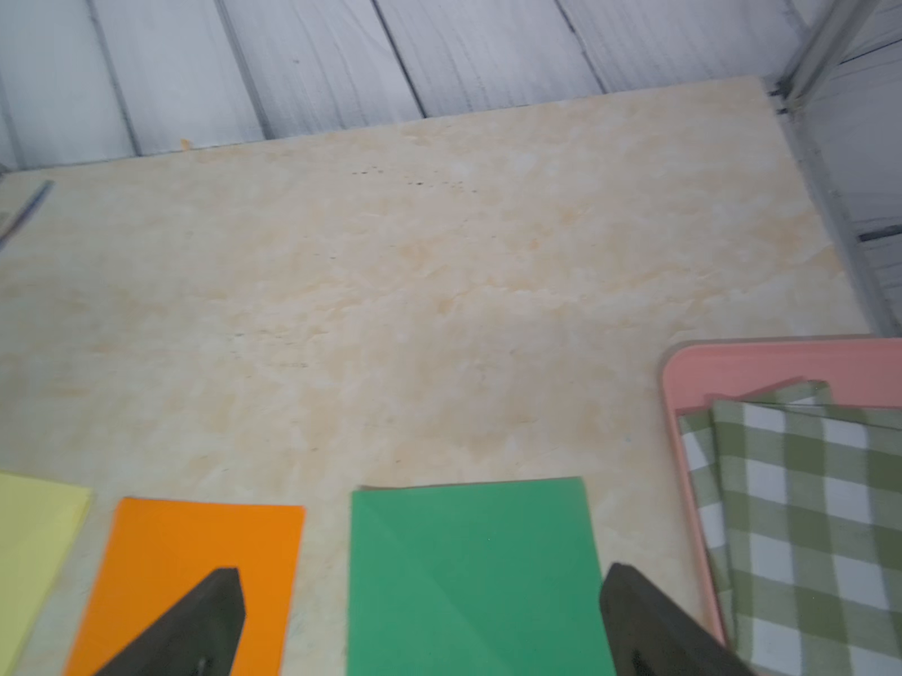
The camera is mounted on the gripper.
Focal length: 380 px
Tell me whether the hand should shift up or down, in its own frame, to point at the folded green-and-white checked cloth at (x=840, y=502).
down
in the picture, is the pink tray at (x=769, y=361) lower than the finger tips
no
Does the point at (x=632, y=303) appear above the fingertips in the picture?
yes
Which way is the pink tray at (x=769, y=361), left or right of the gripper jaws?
right
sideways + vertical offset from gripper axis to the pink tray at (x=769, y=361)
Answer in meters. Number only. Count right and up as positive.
0.280, -0.056
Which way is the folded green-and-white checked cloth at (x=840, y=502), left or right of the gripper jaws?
right
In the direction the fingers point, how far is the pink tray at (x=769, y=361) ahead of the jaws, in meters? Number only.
0.215
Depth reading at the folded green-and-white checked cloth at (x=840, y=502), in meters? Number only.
0.254
